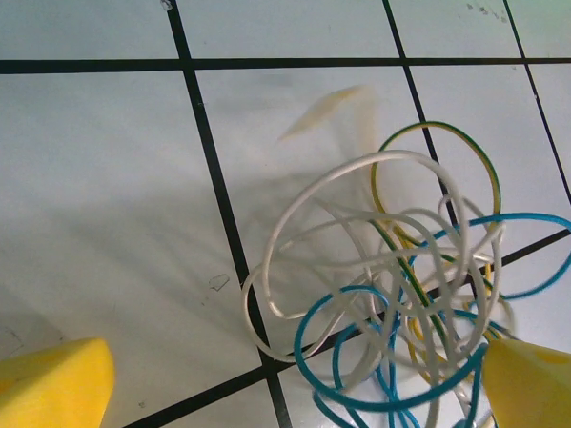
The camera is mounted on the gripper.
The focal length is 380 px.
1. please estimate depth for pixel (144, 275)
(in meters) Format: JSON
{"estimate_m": 0.104}
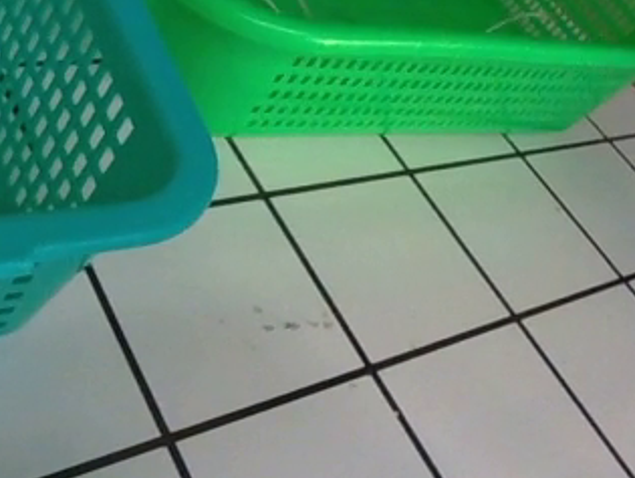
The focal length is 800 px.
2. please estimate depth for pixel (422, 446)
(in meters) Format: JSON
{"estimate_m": 0.331}
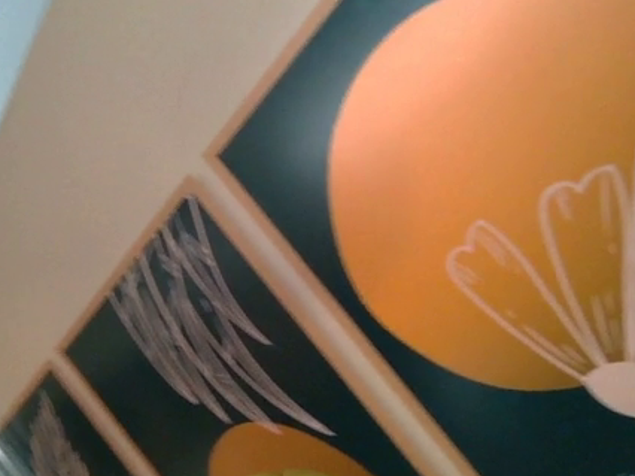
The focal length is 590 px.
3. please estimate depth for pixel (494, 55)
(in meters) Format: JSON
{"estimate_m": 0.364}
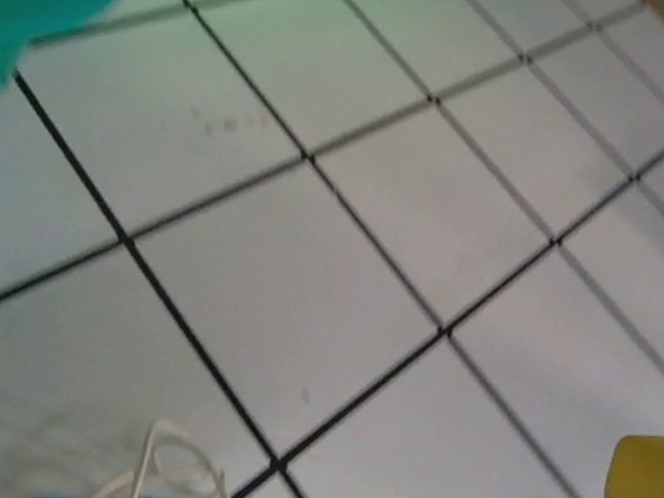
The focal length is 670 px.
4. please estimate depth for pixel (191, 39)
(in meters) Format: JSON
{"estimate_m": 0.313}
